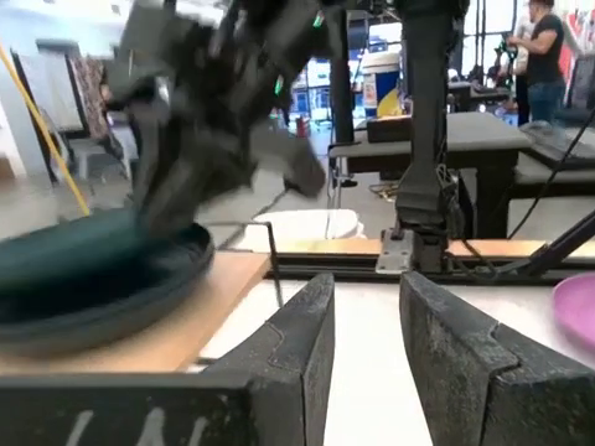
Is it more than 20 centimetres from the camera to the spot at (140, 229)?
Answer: yes
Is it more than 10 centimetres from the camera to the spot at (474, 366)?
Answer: no
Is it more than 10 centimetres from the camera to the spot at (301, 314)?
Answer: no
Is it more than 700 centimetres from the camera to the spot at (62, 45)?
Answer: no
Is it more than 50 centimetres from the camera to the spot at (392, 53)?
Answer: yes
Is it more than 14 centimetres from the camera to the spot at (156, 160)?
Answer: yes
